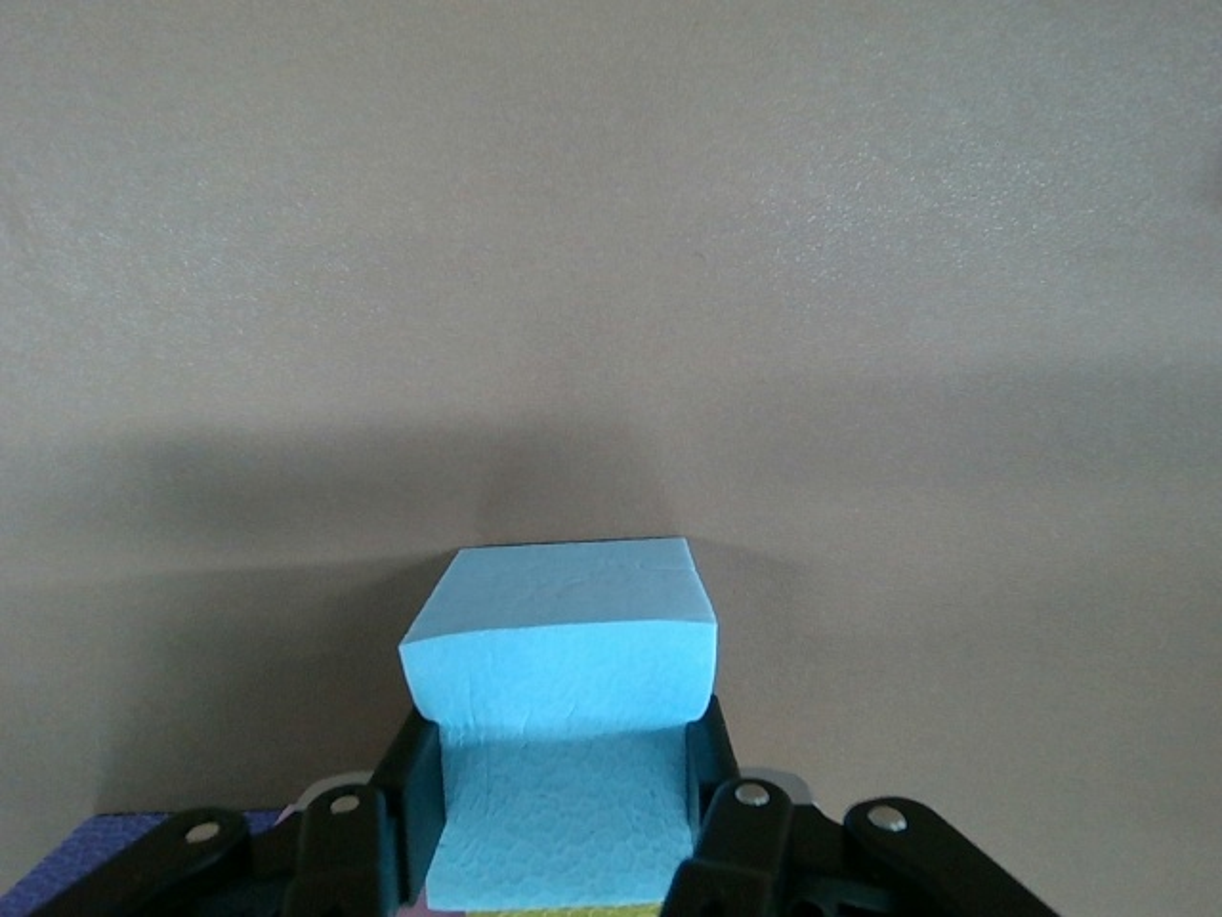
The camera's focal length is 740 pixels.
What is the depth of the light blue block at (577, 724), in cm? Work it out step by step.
Real span ≈ 4.7 cm
Edge pixels: (441, 731), (693, 719)
Apparent span = √((693 - 441)² + (731 - 719)²) = 252 px
Depth = focal length · real span / apparent span = 740 · 4.7 / 252 = 13.8 cm
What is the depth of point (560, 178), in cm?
18.0
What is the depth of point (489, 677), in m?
0.136
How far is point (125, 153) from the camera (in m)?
0.185
